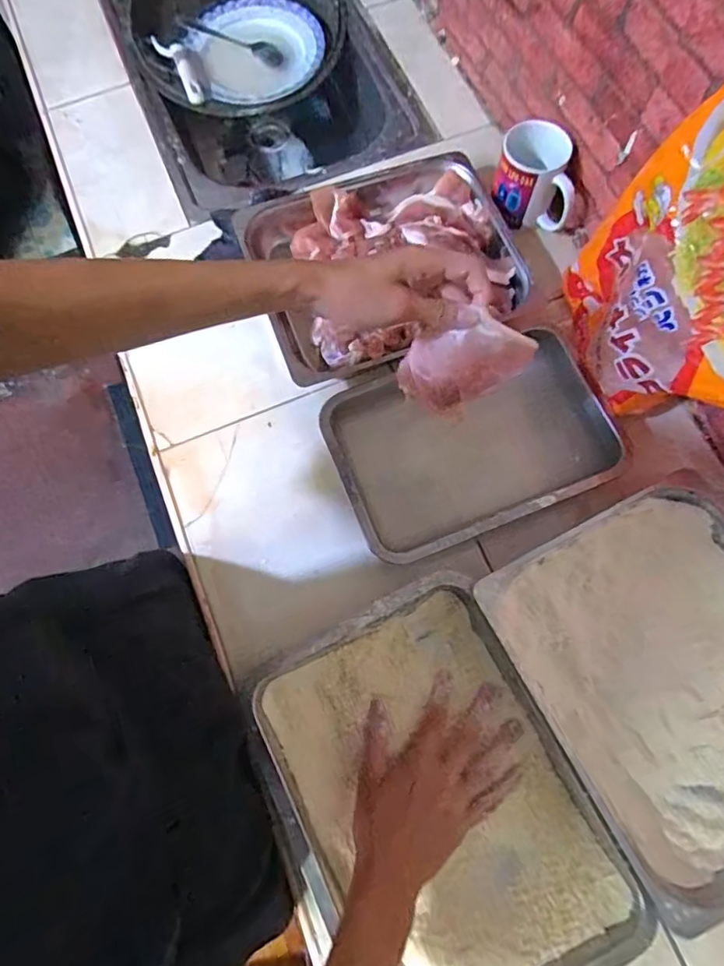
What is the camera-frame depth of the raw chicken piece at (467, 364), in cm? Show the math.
Edges: (407, 397), (509, 327)
Actual size across the view ≈ 11.7 cm
Apparent size = √((509 - 407)² + (397 - 327)²) = 124 px
Focal length ≈ 530 px
Depth = focal length · actual size / apparent size = 530 · 11.7 / 124 = 50.0 cm
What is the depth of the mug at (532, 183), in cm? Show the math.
Edges: (532, 119), (532, 227)
Actual size across the view ≈ 13.7 cm
Apparent size = 227 - 119 = 108 px
Depth = focal length · actual size / apparent size = 530 · 13.7 / 108 = 67.2 cm
